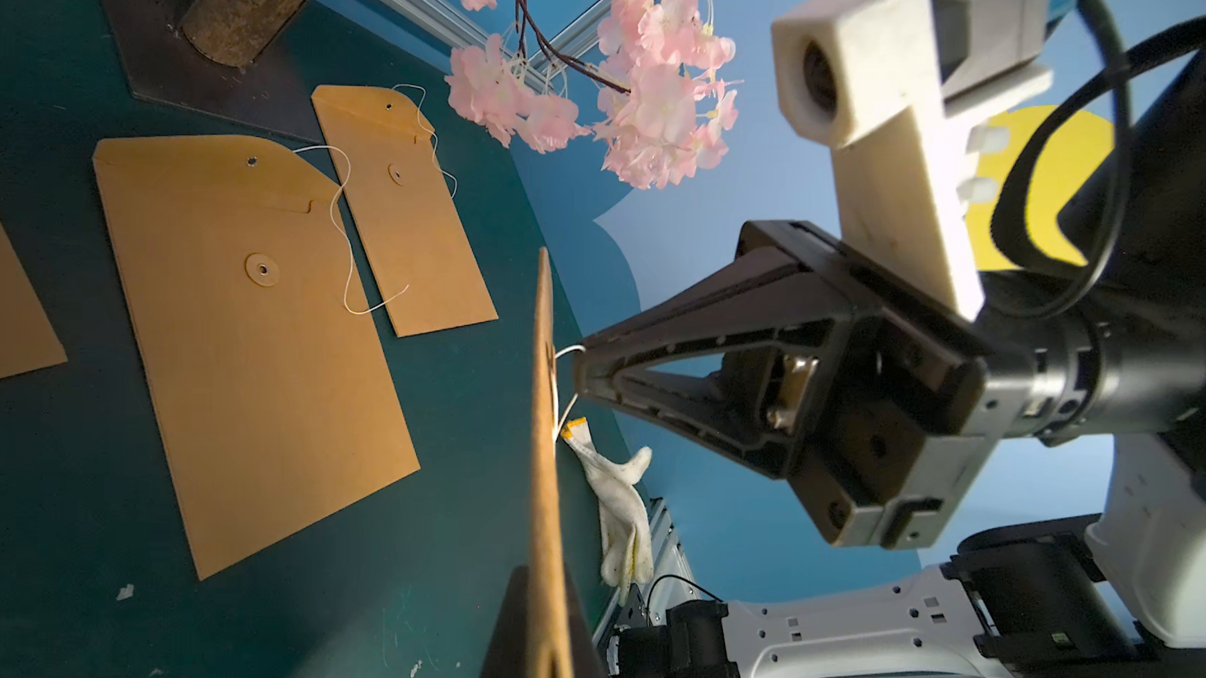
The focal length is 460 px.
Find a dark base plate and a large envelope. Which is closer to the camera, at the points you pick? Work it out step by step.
Dark base plate: at (259, 97), depth ≈ 38.1 cm
Large envelope: at (268, 377), depth ≈ 30.7 cm
Comparison: 30.7 < 38.1
Closer: large envelope
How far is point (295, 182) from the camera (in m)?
0.36
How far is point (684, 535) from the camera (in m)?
0.78
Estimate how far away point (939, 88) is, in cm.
10.3
